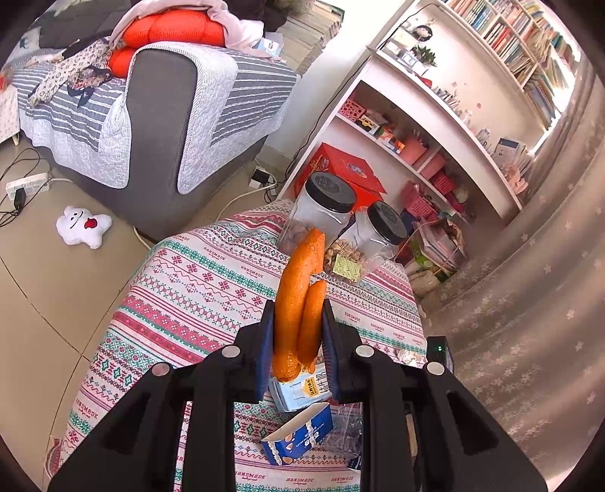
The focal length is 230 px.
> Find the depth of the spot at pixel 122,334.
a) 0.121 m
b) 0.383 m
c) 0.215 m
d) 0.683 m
c
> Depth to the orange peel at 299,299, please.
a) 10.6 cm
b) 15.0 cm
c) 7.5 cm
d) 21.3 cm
a
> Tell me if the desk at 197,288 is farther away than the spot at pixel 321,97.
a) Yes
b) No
b
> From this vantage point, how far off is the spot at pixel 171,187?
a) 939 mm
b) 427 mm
b
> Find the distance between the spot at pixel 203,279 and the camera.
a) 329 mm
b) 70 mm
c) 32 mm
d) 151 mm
a
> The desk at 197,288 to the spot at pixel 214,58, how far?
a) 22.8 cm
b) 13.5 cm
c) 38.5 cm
c
